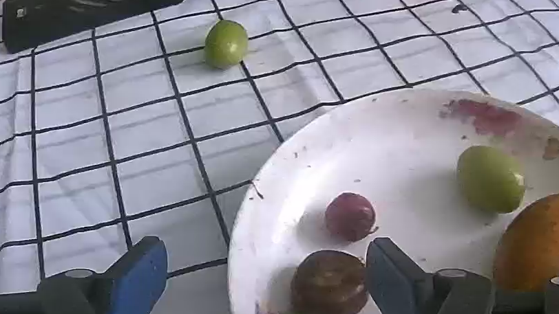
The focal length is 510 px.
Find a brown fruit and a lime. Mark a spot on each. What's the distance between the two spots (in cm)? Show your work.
Brown fruit: pixel (329, 286), depth ≈ 19.6 cm
Lime: pixel (225, 43), depth ≈ 31.8 cm
Difference across the image ≈ 12.7 cm
Depth difference = 31.8 - 19.6 = 12.2 cm
Distance = sqrt(difference across the image^2 + depth difference^2) = sqrt(12.7^2 + 12.2^2) = 17.6 cm
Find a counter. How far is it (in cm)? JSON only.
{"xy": [29, 154], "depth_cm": 28.1}
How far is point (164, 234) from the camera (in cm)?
24.5
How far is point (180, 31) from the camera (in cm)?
35.9
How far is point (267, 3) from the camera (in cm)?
38.0
